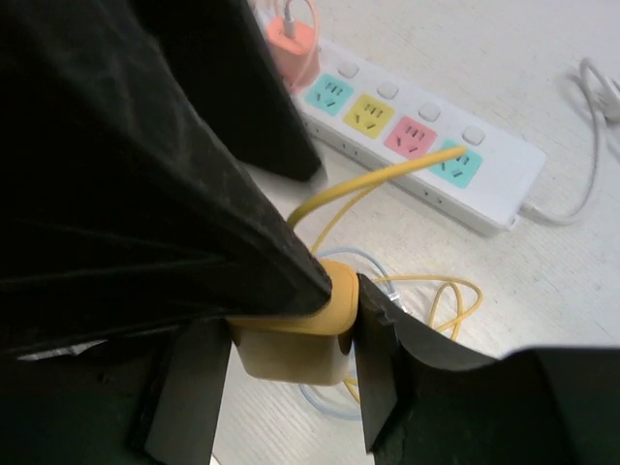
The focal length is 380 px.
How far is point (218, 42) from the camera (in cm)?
10.0
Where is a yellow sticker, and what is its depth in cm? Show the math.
Position in the image: (369, 115)
Endpoints: (353, 105), (385, 126)
Size in pixels = √((385 - 353)² + (126 - 105)²) = 38 px
True size ≈ 3.4 cm
Distance from the camera = focal length · true size / size in pixels = 380 · 3.4 / 38 = 34.0 cm
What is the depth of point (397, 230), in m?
0.33
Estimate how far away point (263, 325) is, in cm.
11.2
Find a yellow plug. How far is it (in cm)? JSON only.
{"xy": [304, 351], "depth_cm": 12.0}
